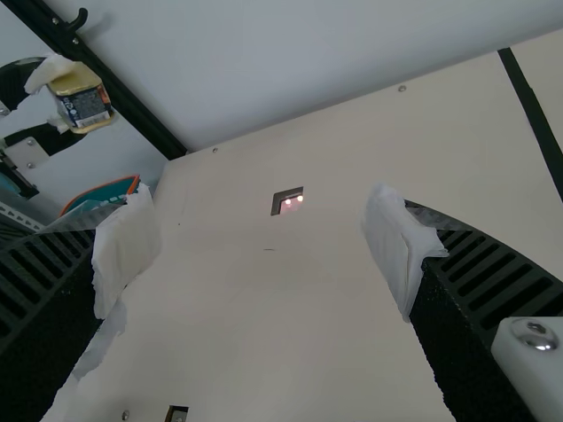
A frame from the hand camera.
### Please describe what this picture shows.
The picture shows a pale, mostly empty work surface seen between two dark gripper fingers with white coverings on their tips, with another gripper holding a small yellowish package at the upper left.

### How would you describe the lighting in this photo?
The lighting is soft and fairly even, although slightly dim.

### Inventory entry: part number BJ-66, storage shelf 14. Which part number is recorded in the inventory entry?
The recorded part number is BJ-66.

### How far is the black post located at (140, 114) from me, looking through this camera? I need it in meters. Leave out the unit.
0.826

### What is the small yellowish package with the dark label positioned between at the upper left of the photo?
It is held between the dark jaws of another gripper.

